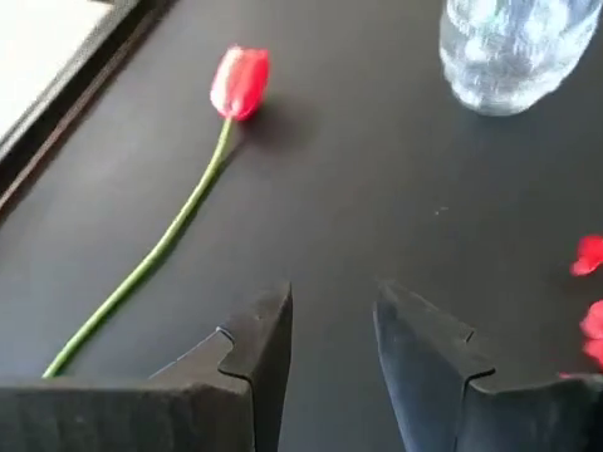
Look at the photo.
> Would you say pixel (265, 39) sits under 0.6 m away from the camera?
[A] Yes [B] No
[A] Yes
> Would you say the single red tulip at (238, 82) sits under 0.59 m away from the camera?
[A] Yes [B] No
[A] Yes
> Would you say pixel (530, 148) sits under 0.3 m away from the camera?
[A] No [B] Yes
[B] Yes
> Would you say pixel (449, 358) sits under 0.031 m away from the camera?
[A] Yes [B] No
[B] No
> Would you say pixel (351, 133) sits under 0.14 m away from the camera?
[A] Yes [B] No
[B] No
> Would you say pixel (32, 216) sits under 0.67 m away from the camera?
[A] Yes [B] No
[A] Yes
